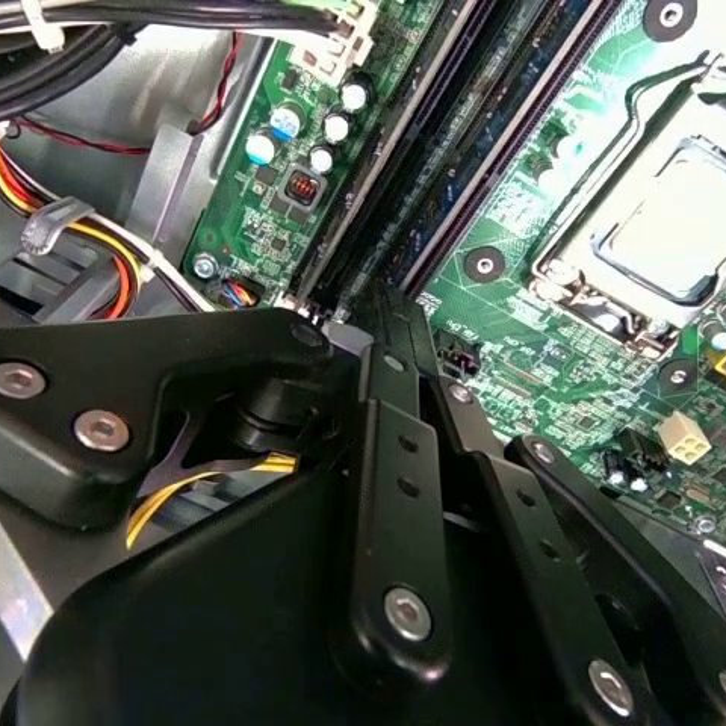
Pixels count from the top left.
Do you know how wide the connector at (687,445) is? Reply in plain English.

Around 14 millimeters, I'd say.

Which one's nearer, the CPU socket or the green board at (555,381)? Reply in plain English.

It looks like the CPU socket is nearer.

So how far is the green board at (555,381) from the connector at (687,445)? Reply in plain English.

I get 46 millimeters.

